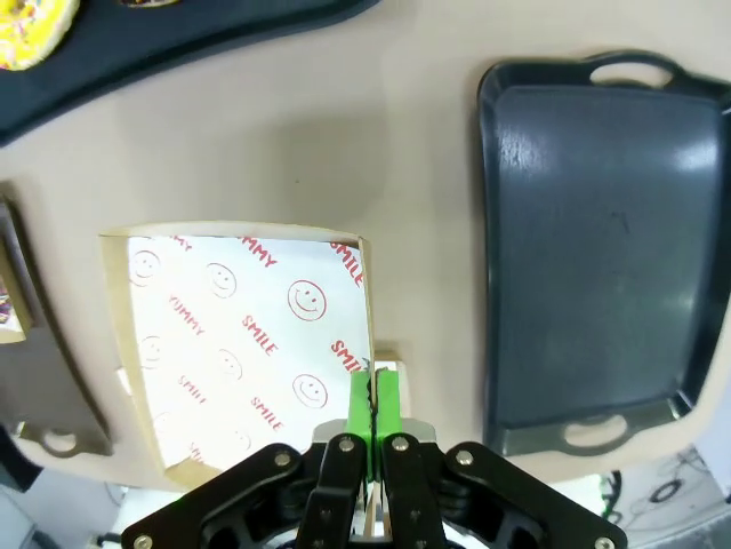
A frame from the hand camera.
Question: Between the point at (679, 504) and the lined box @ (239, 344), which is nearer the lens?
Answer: The lined box @ (239, 344) is closest.

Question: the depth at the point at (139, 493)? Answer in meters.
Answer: It's roughly 0.68 m from the lens.

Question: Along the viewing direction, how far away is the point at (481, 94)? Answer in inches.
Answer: The camera is 10 in from the point at (481, 94).

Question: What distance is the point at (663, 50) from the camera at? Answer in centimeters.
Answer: It's about 26 cm away.

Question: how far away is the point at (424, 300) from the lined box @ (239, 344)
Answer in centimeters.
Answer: Estimated: 22 cm.

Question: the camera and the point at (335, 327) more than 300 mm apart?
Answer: no

